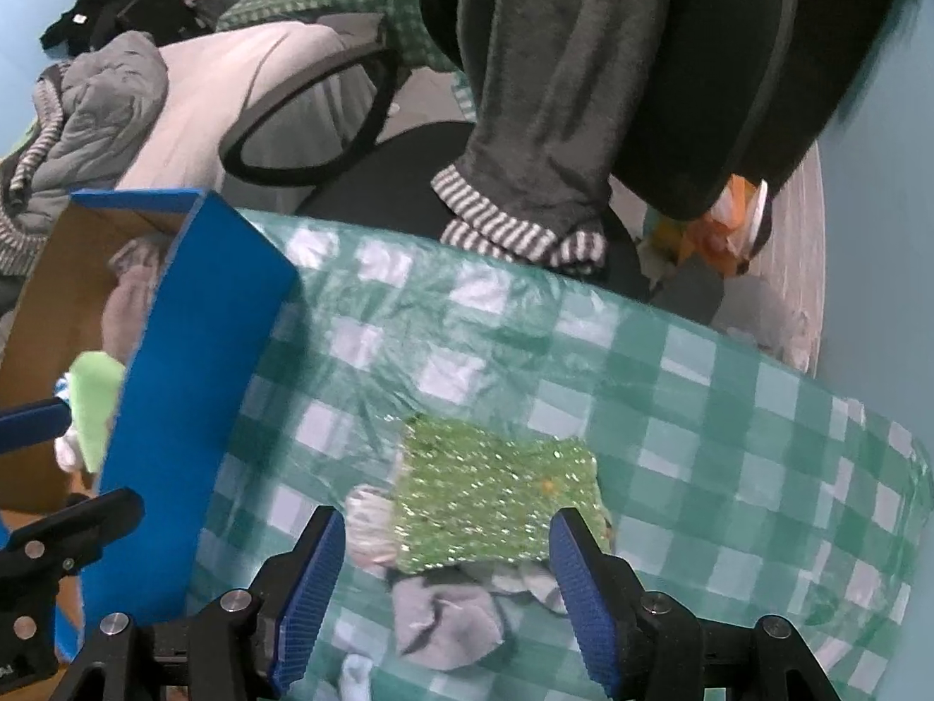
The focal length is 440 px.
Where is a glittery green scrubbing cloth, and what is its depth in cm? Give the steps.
Location: (473, 494)
Opposite edges: (394, 496), (596, 476)
Size in pixels = sqrt((596 - 394)^2 + (496 - 476)^2) = 203 px
Actual size: about 10.4 cm
Distance from the camera = focal length * actual size / size in pixels = 440 * 10.4 / 203 = 22.5 cm
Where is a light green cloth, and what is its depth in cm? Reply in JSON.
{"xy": [94, 373], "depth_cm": 22.6}
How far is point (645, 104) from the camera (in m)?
0.323
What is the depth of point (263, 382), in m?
0.290
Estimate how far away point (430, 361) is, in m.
0.271
